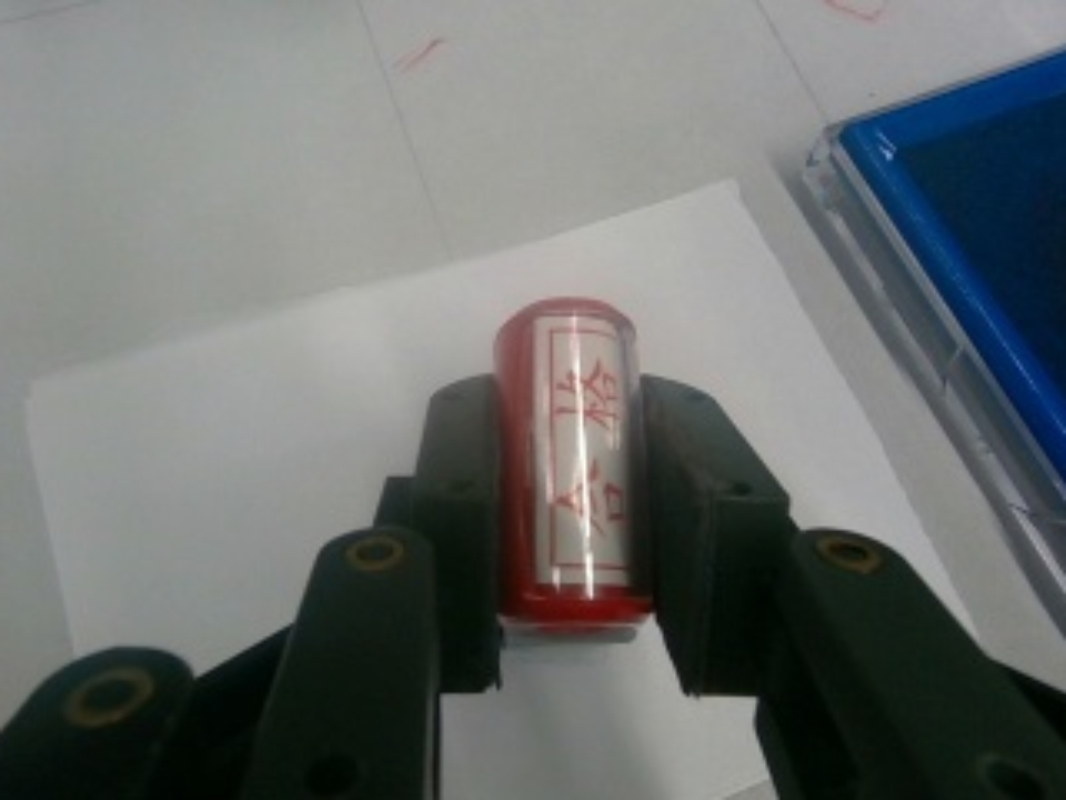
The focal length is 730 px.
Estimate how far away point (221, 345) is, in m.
0.141
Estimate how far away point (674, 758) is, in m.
0.119
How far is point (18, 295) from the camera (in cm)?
14.7
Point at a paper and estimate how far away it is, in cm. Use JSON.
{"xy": [221, 441], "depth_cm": 13.5}
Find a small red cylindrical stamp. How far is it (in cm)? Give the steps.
Position in the image: (564, 348)
Opposite edges: (570, 298), (575, 631)
Span in the image = sqrt((575 - 570)**2 + (631 - 298)**2) = 333 px
Actual span ~ 4.5 cm
Depth = focal length * actual span / span in the image = 730 * 4.5 / 333 = 9.9 cm
